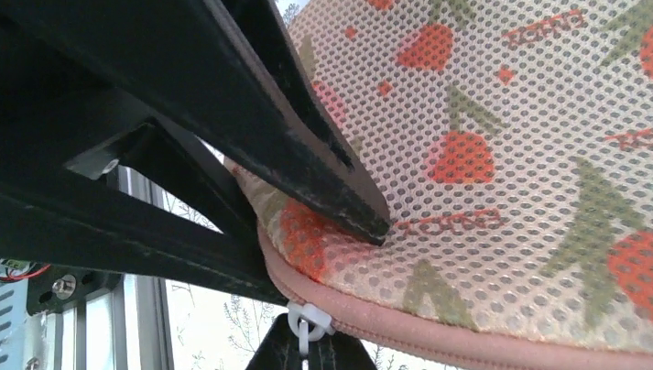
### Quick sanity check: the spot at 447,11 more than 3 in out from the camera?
yes

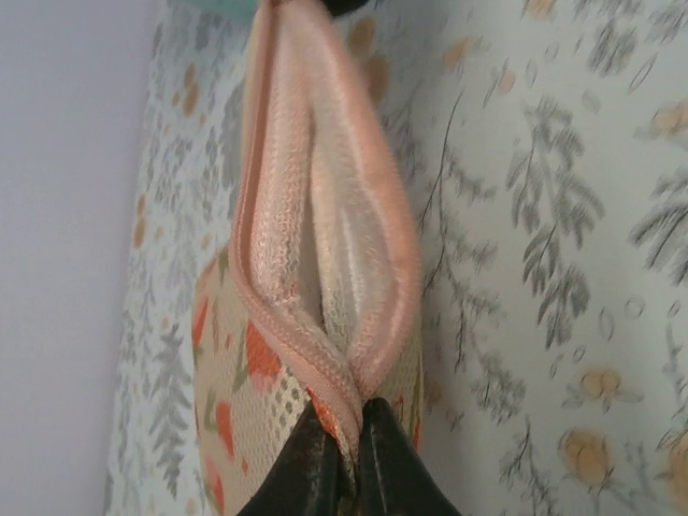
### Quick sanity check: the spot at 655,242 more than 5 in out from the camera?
yes

